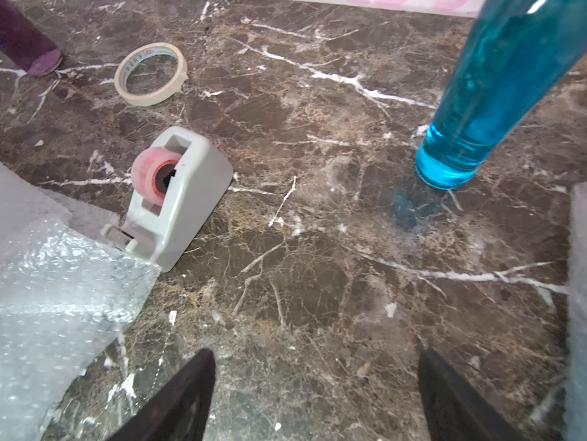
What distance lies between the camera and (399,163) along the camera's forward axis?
0.781 ft

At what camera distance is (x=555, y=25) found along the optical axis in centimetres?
9.9

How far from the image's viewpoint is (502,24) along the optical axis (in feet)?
0.36

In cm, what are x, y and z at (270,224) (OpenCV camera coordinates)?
(-2.1, 0.3, 24.2)

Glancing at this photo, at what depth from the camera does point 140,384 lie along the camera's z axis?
21.5 cm

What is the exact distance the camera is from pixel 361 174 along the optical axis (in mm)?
242

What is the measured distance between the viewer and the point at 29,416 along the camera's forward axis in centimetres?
22.2

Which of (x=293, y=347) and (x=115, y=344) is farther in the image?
(x=115, y=344)

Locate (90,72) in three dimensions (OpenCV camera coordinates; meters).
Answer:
(-0.278, -0.190, 0.365)

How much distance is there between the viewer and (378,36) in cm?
30.0

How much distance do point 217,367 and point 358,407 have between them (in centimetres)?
11.5

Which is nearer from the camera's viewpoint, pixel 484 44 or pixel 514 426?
pixel 484 44

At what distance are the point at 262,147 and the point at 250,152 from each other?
0.01 metres

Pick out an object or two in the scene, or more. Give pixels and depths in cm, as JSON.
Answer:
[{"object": "grey tape dispenser", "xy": [177, 195], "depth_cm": 22.2}]

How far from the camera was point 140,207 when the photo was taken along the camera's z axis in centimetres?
23.5

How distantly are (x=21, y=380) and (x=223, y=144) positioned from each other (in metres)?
0.27

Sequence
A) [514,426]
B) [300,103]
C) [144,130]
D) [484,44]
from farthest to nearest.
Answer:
[144,130], [300,103], [514,426], [484,44]

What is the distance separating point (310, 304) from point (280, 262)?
0.146 feet
